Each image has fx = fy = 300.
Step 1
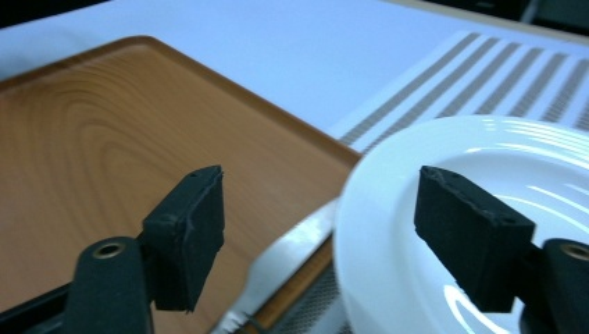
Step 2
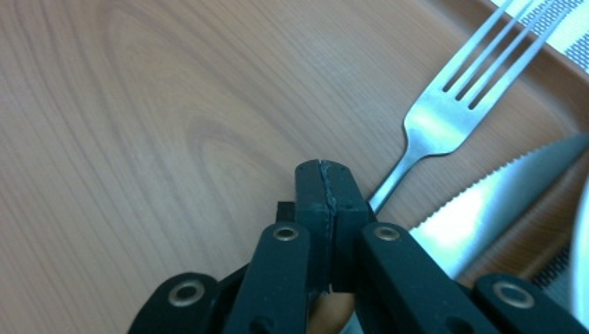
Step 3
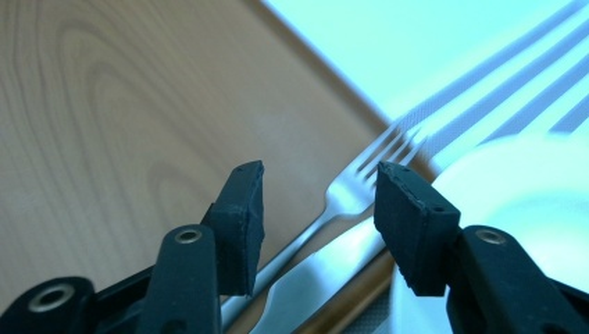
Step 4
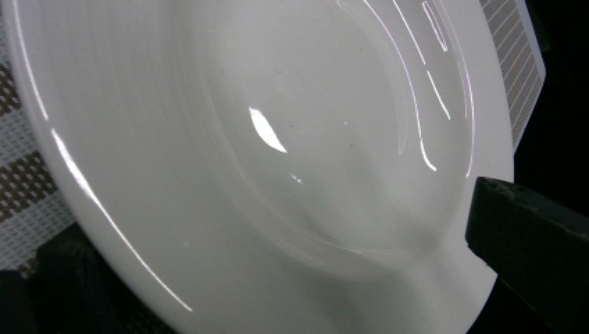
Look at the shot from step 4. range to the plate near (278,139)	4.5 in
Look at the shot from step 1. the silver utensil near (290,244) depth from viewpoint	6.9 in
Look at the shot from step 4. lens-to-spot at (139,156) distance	2.5 in
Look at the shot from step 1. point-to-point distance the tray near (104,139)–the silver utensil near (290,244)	7.5 in
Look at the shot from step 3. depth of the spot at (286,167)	6.7 in
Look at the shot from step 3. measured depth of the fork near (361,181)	6.6 in
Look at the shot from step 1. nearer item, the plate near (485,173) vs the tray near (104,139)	the plate
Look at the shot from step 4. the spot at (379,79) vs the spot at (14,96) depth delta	2.9 in
